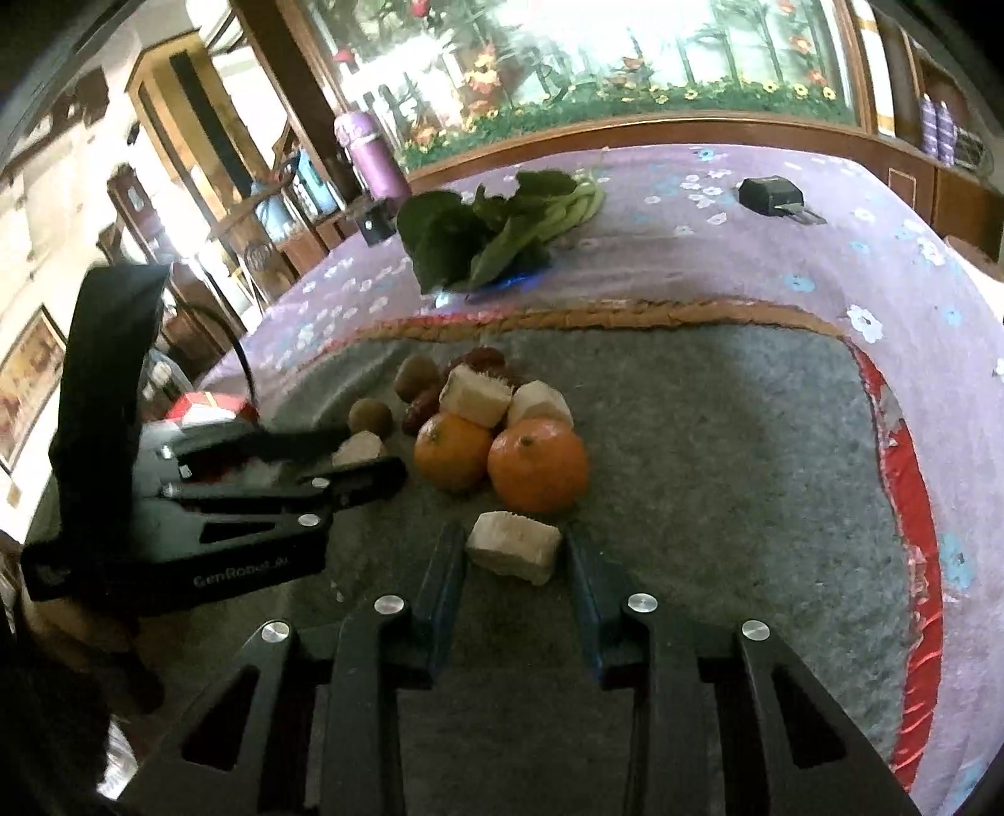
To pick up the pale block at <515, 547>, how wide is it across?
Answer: roughly 0.028 metres
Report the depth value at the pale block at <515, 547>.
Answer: roughly 0.112 metres
